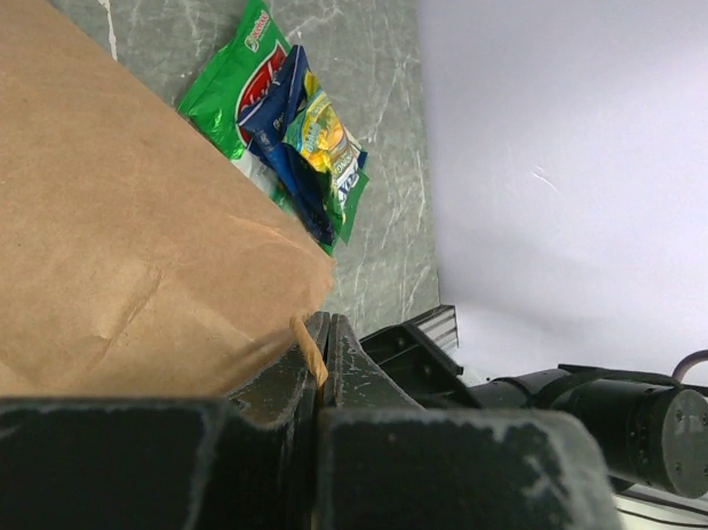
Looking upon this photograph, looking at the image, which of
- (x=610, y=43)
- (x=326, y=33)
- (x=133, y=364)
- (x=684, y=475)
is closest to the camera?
(x=133, y=364)

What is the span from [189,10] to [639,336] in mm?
821

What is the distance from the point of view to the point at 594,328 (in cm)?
79.7

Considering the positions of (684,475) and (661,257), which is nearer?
(684,475)

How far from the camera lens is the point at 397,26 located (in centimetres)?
80.8

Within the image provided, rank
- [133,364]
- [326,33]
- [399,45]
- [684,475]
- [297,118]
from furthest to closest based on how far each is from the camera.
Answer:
[399,45]
[326,33]
[297,118]
[684,475]
[133,364]

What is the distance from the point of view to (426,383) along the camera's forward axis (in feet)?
0.860

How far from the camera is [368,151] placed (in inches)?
28.76

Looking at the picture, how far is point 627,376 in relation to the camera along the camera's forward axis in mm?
326

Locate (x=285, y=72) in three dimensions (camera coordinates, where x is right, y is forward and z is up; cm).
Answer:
(-8.0, 51.9, 22.4)

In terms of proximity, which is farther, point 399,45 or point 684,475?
point 399,45

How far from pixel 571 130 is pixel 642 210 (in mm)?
177

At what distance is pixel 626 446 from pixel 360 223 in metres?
0.516

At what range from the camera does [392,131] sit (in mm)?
789

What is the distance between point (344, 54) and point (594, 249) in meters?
0.532

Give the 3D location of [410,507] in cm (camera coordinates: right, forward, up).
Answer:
(0.4, 3.5, -1.9)

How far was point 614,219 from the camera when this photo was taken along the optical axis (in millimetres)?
750

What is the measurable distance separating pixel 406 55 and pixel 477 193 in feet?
0.965

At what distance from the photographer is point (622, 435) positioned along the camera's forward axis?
242mm

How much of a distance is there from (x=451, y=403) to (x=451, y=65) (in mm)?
811

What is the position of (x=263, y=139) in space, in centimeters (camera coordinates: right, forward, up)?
(-9.8, 48.6, 13.6)

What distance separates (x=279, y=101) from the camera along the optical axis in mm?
501

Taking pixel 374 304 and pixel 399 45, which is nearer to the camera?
pixel 374 304
